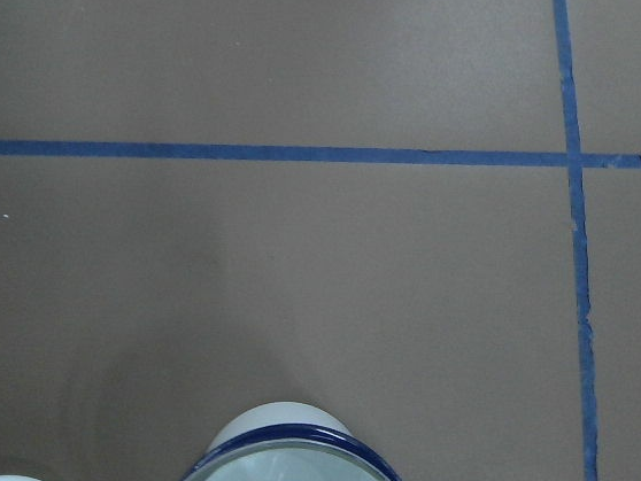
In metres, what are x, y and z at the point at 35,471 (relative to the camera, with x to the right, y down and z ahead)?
(-0.162, 0.131, 0.298)

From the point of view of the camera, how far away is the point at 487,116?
351 mm

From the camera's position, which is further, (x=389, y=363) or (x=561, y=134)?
(x=561, y=134)

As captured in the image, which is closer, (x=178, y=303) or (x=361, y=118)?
(x=178, y=303)

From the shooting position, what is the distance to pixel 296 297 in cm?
32.5

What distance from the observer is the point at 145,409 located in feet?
1.011

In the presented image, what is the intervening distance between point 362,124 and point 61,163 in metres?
0.188

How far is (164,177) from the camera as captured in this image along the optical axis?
1.070 ft

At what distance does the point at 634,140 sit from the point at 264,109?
0.802ft

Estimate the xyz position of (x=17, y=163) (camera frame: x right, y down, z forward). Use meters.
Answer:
(-0.184, -0.047, 0.319)

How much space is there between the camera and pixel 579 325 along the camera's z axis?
339 mm

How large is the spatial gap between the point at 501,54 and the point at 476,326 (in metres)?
0.180

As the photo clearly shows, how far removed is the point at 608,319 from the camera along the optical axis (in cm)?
34.1

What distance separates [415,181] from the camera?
1.119 feet

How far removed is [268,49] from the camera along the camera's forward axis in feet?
1.126

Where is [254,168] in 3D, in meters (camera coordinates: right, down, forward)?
(-0.041, -0.045, 0.332)

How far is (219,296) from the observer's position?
32.0cm

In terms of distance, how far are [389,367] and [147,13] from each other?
0.271m

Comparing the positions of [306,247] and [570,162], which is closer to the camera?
[306,247]

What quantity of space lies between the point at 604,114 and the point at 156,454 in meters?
0.354

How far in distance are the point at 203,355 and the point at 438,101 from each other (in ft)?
0.715
